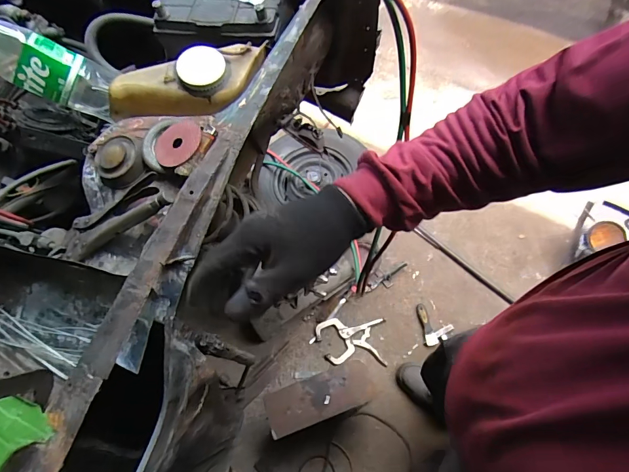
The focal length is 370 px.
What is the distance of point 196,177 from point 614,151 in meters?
0.440

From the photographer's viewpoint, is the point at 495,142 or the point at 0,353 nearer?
the point at 495,142

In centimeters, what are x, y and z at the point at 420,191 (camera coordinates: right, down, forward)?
(10.4, -4.3, 35.3)

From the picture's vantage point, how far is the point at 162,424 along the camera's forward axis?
48.8cm

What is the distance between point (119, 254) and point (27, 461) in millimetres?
239

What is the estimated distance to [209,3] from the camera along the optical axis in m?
0.674

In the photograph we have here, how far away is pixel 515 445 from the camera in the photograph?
1.064 ft

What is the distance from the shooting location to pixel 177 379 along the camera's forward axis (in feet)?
1.645

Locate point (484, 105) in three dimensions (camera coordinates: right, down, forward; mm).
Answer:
(165, -126, 349)

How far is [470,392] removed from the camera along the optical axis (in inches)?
17.63

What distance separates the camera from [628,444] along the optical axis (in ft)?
0.738

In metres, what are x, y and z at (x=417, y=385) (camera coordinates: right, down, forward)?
(0.357, 0.520, 1.264)

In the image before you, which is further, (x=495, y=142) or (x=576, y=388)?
(x=495, y=142)

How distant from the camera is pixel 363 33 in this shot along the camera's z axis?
2.540 ft

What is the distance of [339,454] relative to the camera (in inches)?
48.32

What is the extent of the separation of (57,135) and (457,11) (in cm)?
234.3

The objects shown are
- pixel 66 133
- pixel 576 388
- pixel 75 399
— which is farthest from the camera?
pixel 66 133

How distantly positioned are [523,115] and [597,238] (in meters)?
1.352

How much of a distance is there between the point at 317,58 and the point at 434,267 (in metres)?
1.011

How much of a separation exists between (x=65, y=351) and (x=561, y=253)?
1683 millimetres

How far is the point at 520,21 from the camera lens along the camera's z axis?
2.216 meters

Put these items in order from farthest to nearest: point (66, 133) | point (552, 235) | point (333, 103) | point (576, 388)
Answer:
point (552, 235) > point (333, 103) > point (66, 133) > point (576, 388)
